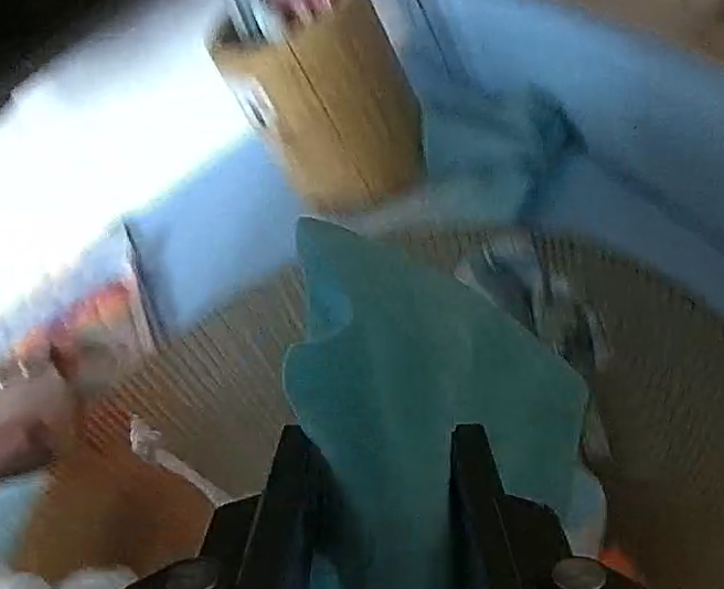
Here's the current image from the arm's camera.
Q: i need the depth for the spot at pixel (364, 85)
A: 35.5 centimetres
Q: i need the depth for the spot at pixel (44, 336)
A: 43.8 centimetres
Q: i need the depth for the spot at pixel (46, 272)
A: 52.8 centimetres
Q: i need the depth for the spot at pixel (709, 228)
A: 28.1 centimetres
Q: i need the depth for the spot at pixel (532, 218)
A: 33.9 centimetres
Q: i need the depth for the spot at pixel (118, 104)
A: 47.8 centimetres
